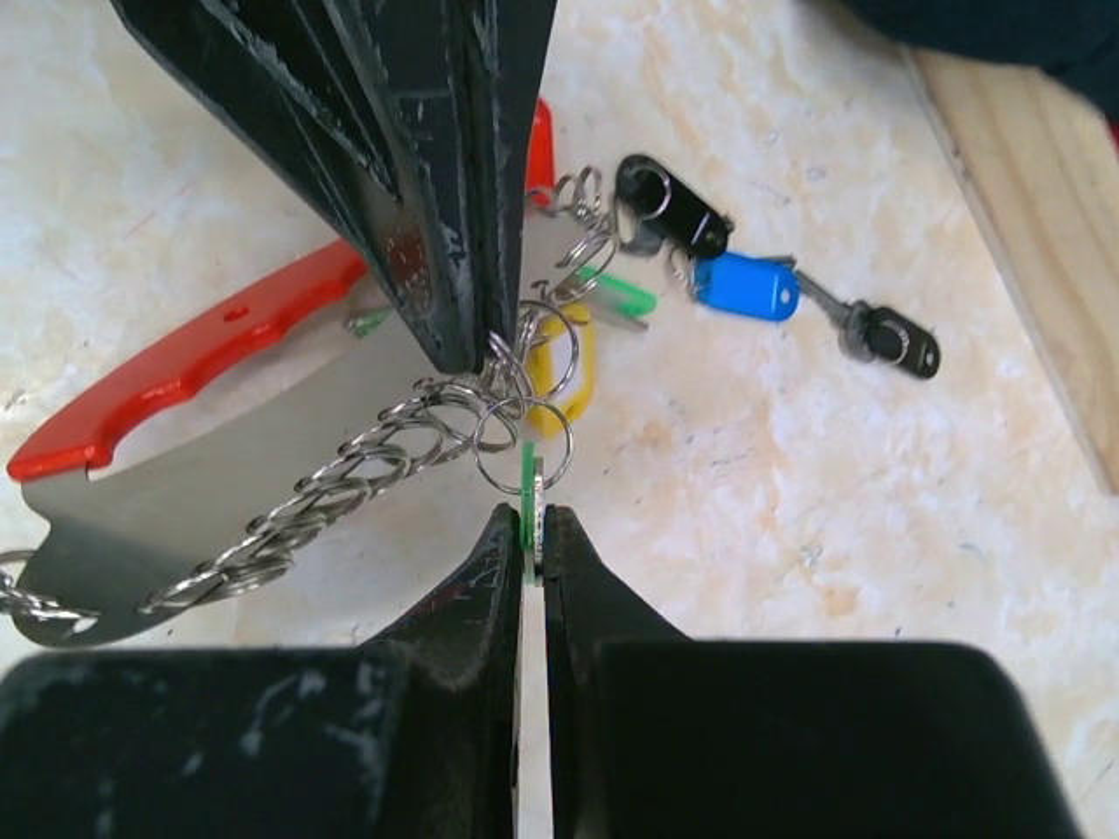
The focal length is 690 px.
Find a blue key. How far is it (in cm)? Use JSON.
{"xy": [736, 284], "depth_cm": 25.3}
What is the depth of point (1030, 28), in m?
0.24
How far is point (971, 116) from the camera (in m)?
0.29
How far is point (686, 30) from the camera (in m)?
0.25
